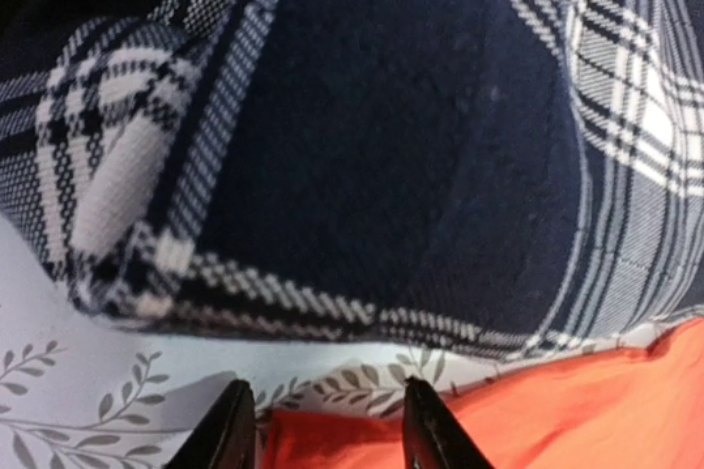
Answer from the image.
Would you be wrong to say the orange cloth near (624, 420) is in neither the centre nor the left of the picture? No.
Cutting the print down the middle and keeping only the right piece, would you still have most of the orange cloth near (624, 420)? Yes.
